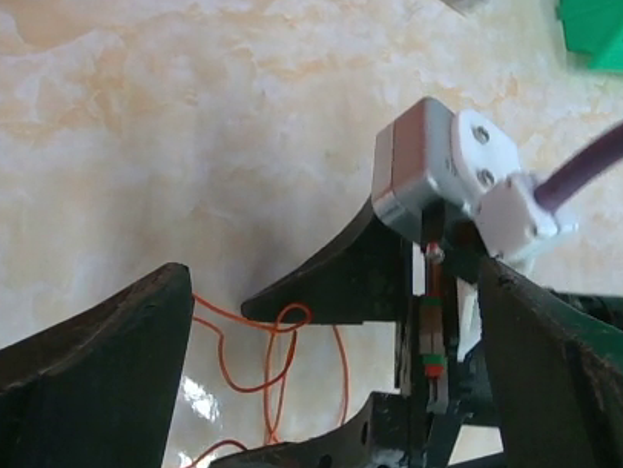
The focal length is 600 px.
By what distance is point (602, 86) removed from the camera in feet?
1.810

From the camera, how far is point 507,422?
4.89 inches

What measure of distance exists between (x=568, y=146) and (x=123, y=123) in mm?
383

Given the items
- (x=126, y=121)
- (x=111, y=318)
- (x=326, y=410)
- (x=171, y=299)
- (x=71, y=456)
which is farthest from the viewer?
(x=326, y=410)

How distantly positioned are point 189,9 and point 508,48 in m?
0.278

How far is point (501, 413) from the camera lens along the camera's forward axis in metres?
0.128

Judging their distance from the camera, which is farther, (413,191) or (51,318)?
(51,318)

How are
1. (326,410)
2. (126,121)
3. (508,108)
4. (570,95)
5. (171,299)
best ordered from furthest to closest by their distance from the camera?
(570,95) → (508,108) → (326,410) → (126,121) → (171,299)

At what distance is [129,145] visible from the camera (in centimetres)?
29.8

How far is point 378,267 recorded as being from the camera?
0.282 metres

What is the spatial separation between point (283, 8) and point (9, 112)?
169 mm

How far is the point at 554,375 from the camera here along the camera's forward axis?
0.314 ft

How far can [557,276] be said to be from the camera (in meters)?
0.483

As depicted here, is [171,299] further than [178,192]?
No

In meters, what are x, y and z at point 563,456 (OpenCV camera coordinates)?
(0.039, 0.035, 0.093)

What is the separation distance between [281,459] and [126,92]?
188 mm

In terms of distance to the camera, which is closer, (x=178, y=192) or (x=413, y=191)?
(x=413, y=191)

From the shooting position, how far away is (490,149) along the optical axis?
18.1 centimetres

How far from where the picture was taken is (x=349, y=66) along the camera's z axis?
381 millimetres

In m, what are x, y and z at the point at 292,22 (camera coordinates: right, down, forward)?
(-0.012, -0.129, 0.359)

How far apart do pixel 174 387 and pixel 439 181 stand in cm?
8.7

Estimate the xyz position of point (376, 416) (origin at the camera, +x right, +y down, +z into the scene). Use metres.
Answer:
(0.020, 0.056, 0.189)

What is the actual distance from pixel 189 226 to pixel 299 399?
0.378 feet
